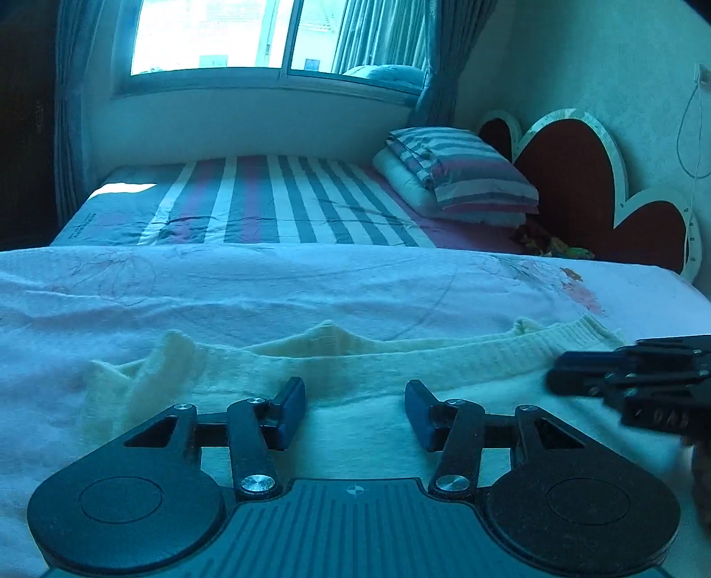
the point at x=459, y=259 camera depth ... 12.5 inches.
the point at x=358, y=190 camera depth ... 51.7 inches.
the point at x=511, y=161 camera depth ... 59.0 inches.
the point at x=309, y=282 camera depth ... 9.5 inches.
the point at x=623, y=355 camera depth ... 6.7 inches.
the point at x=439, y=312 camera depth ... 9.5 inches.
